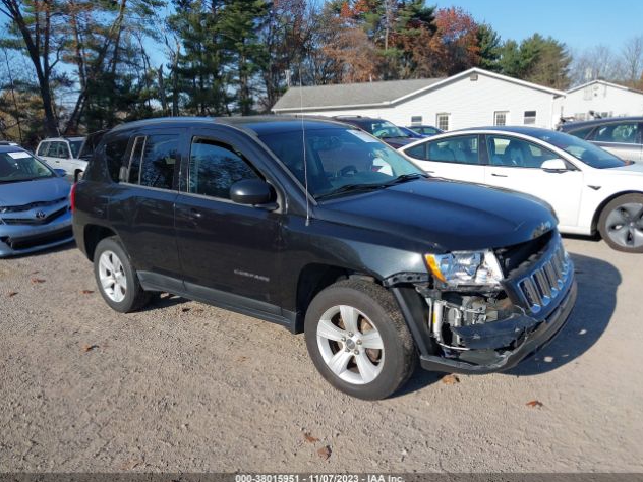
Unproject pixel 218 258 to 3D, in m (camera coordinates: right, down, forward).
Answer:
(-0.83, 0.14, 4.21)

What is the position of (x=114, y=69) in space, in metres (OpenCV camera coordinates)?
(-13.95, -11.55, 35.30)

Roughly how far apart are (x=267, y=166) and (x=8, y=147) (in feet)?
25.2

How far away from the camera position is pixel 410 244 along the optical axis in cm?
320

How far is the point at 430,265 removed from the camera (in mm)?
3142

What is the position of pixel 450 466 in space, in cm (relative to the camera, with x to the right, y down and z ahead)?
(72, 125, 290)

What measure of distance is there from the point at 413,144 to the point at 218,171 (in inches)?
198

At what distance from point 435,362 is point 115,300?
357 cm

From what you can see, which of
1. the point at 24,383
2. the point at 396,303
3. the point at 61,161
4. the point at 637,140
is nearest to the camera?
the point at 396,303

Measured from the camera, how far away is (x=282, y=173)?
3840 mm

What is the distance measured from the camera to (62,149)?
13829mm

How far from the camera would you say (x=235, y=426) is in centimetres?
337

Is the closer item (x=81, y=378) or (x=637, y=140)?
(x=81, y=378)

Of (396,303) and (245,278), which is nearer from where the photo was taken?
(396,303)

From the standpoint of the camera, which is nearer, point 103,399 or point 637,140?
point 103,399

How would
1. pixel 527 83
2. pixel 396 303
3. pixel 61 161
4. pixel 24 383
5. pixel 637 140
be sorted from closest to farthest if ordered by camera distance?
pixel 396 303 → pixel 24 383 → pixel 637 140 → pixel 61 161 → pixel 527 83

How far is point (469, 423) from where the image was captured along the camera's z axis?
10.7 feet

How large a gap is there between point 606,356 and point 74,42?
36980mm

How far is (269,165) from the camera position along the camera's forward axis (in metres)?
3.89

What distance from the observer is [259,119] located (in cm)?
467

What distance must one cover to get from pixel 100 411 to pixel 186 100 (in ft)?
129

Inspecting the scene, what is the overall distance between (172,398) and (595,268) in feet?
15.8

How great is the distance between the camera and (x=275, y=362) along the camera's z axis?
4179 millimetres
